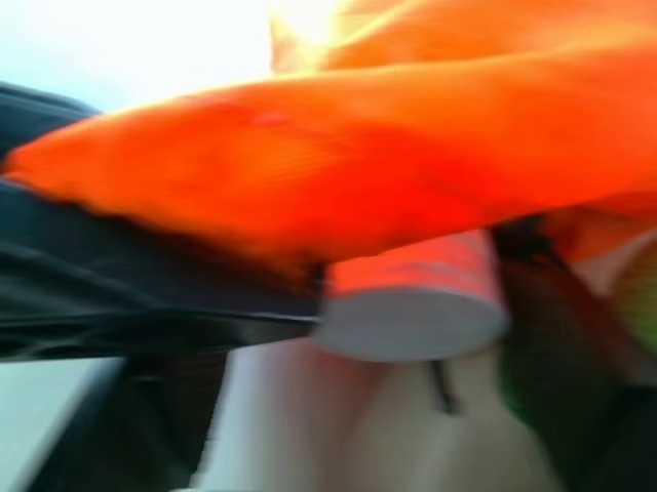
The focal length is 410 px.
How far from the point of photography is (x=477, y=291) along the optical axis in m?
0.072

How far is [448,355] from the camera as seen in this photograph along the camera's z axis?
0.085 meters

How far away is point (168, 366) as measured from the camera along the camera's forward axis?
0.059 metres

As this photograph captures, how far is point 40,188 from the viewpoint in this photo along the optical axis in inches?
1.92

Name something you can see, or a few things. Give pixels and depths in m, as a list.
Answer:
- tube (411, 306): 0.075 m

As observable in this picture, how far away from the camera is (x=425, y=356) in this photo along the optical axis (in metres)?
0.086

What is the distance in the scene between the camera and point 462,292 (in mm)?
72

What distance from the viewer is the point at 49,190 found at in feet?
0.160

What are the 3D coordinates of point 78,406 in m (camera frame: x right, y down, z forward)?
(-0.033, 0.022, 0.055)

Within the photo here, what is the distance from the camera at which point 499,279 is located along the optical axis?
0.079 meters
